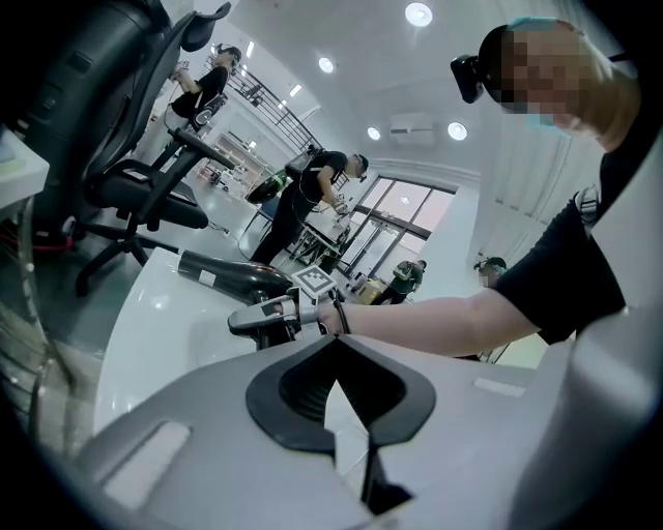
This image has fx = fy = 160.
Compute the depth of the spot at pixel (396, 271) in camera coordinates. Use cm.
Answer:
296.1
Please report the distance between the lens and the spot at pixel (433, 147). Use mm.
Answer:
3506
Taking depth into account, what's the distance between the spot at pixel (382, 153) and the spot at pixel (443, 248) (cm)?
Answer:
411.5
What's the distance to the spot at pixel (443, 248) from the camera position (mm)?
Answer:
3361
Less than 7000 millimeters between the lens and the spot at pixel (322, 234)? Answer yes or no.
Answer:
Yes.
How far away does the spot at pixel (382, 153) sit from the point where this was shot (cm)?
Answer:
497.6
